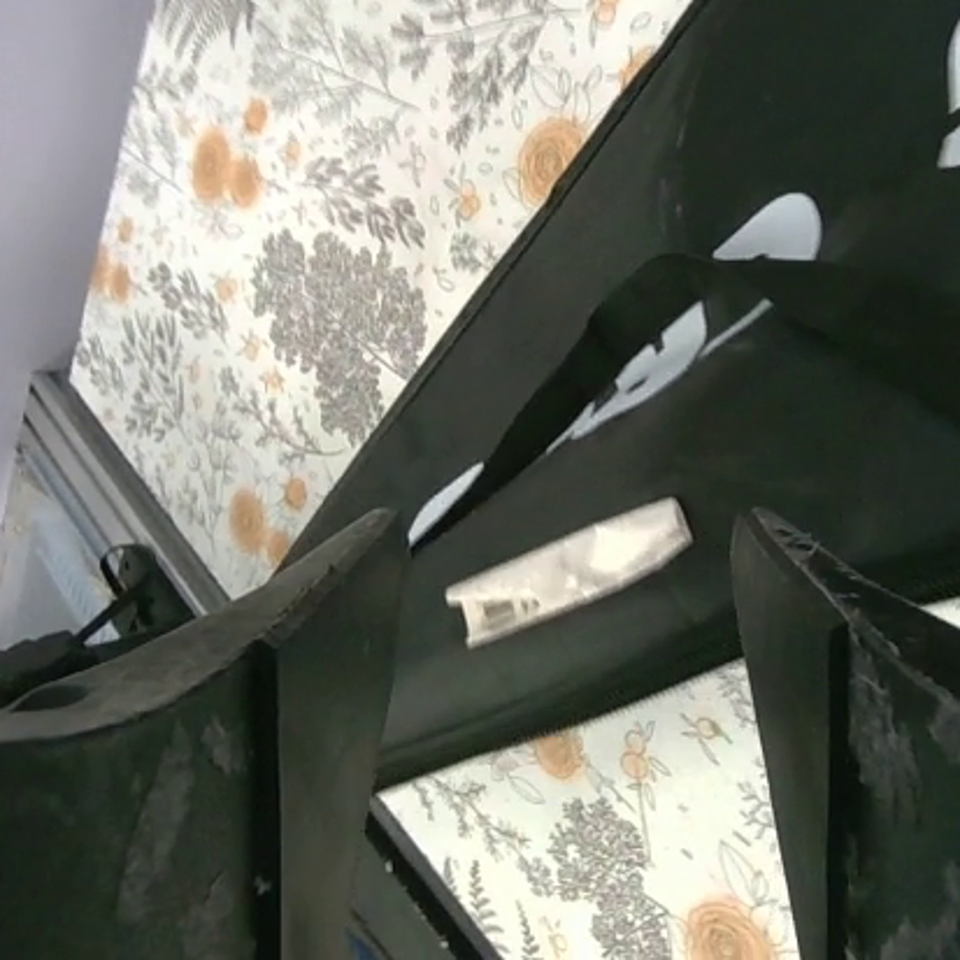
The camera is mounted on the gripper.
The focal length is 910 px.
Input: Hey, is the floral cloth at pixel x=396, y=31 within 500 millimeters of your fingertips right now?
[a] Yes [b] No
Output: a
